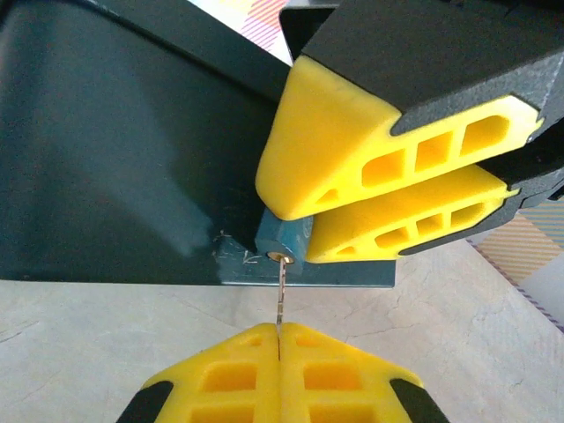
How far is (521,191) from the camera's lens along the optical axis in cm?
10.1

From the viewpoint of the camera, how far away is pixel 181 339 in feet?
0.63

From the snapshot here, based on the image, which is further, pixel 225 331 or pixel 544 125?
pixel 225 331

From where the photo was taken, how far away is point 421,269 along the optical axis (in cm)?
40.9

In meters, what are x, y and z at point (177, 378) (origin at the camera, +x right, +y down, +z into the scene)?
(-0.019, 0.031, 0.065)

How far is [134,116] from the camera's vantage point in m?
0.08

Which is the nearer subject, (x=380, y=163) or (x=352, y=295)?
(x=380, y=163)

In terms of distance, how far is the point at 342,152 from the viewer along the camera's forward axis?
0.07 metres

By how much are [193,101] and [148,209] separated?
30 millimetres

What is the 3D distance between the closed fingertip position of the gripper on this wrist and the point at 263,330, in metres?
0.01

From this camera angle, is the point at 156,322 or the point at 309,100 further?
the point at 156,322

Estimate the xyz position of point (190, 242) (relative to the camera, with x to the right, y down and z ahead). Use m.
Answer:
(-0.022, 0.008, 0.088)

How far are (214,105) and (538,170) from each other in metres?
0.09

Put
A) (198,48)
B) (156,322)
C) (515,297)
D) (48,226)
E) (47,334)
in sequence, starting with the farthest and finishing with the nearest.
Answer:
(515,297) → (156,322) → (47,334) → (198,48) → (48,226)

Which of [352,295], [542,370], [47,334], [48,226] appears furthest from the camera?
[542,370]

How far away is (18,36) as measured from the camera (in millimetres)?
69

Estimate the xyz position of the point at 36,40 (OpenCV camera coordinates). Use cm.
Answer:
(-4.7, -3.4, 6.7)

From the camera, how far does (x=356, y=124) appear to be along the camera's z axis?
0.07 meters

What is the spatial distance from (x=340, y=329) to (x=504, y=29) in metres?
0.23

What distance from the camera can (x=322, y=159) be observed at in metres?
0.08

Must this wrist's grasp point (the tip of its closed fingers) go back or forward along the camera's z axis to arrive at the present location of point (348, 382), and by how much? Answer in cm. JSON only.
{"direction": "back", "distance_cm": 2.2}

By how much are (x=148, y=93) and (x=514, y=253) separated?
677mm

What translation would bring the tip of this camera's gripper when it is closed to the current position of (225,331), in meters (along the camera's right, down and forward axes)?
(-0.032, 0.037, 0.117)

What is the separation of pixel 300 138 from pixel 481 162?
5.9 centimetres

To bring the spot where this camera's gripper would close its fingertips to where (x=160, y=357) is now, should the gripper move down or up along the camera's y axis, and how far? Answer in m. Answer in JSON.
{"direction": "down", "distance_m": 0.040}

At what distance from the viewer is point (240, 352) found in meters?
0.07

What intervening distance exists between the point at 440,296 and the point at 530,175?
1.065 feet
